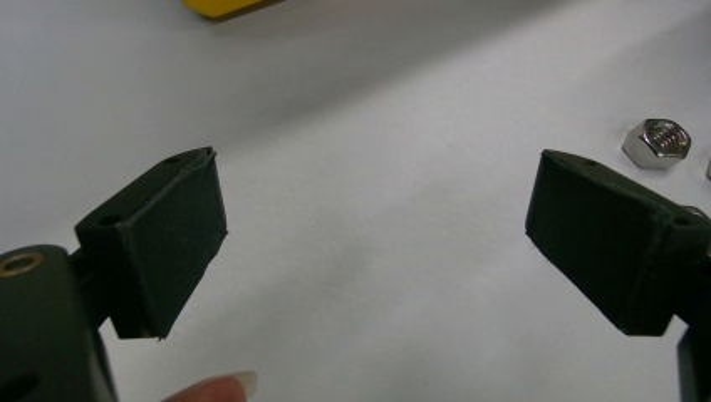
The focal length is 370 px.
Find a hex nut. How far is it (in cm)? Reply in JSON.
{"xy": [658, 141], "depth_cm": 16.3}
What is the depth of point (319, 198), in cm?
16.0
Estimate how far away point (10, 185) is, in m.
0.159
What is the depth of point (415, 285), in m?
0.145
